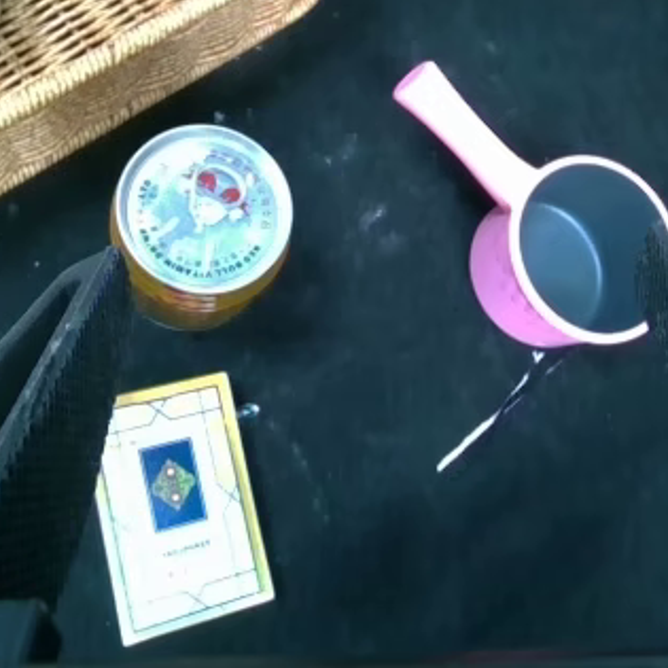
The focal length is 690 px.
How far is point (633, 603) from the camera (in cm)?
33.7
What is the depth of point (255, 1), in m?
0.293
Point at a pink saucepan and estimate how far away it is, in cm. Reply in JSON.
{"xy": [560, 236], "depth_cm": 35.9}
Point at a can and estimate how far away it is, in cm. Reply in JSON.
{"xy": [202, 208], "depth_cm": 23.4}
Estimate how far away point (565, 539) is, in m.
0.334
